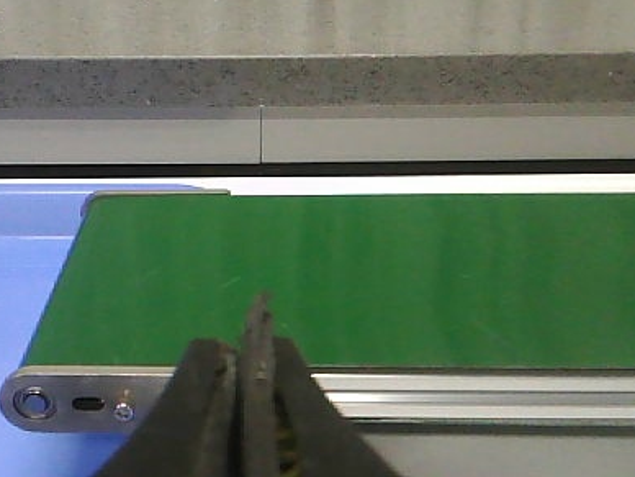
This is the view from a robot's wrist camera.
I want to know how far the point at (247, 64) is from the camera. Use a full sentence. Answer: Along the camera's viewing axis, the point at (247, 64) is 22.6 in out.
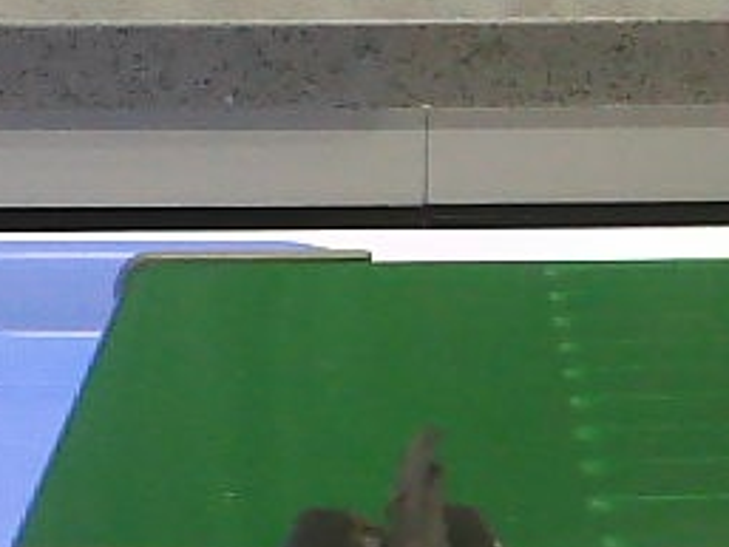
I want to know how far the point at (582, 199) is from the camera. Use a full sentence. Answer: Along the camera's viewing axis, the point at (582, 199) is 24.6 in out.
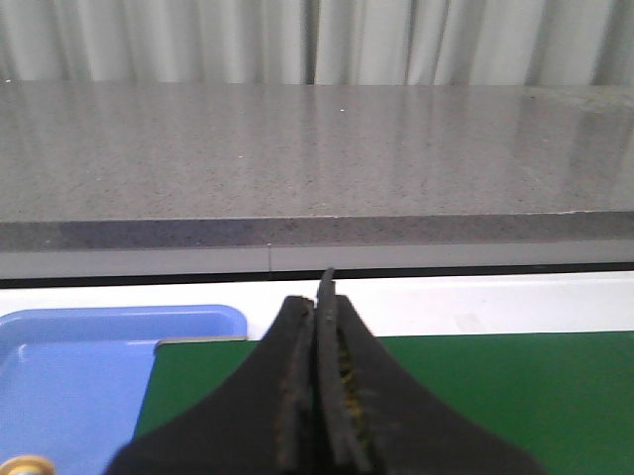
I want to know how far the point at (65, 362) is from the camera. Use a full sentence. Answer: Along the camera's viewing axis, the point at (65, 362) is 19.2 in out.
